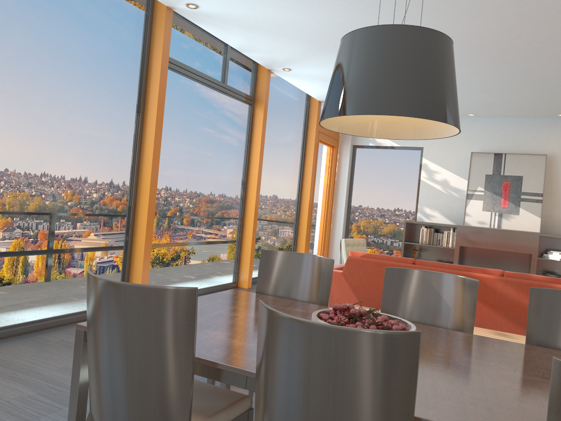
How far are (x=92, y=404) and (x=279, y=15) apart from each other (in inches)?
165

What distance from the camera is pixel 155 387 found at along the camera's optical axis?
1544 millimetres

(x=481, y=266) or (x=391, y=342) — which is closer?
(x=391, y=342)

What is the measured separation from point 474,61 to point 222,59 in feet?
10.1

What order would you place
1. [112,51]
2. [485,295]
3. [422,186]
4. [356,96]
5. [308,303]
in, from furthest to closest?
[422,186] → [112,51] → [485,295] → [308,303] → [356,96]

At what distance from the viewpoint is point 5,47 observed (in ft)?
12.1

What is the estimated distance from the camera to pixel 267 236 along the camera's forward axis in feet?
25.5

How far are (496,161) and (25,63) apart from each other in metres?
7.48

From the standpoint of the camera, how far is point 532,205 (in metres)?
8.14

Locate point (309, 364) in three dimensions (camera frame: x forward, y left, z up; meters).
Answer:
(1.24, -0.07, -0.40)

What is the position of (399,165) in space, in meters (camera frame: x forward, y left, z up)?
(9.52, -2.32, 0.79)

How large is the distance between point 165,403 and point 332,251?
841 centimetres

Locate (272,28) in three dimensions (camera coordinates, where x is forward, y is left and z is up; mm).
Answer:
(5289, 92, 1937)

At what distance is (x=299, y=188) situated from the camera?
343 inches

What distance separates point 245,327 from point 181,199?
12.6 feet

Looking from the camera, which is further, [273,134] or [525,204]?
[525,204]

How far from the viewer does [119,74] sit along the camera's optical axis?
4.71 metres

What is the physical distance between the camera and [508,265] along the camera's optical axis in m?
7.93

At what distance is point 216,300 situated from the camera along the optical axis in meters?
2.58

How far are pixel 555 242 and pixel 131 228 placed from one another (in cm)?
687

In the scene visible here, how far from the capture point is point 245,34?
219 inches

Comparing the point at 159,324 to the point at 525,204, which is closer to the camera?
the point at 159,324

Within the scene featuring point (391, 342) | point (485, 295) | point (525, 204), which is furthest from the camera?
point (525, 204)
